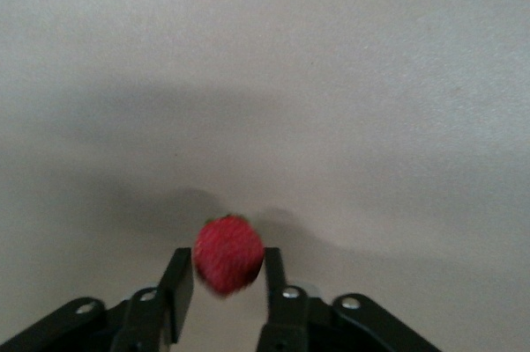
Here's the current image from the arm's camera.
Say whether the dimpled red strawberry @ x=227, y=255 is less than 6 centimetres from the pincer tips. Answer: Yes
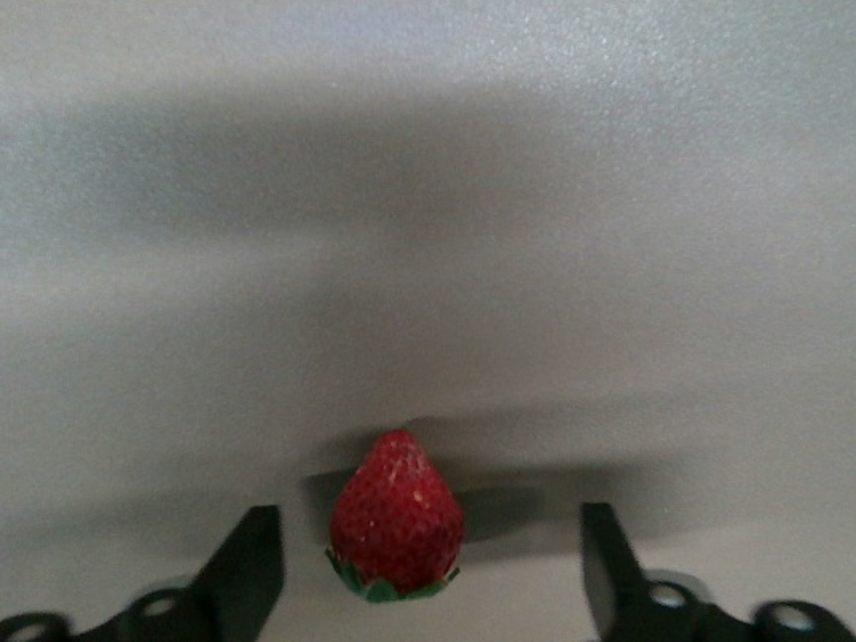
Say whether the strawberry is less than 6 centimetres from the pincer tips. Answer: Yes
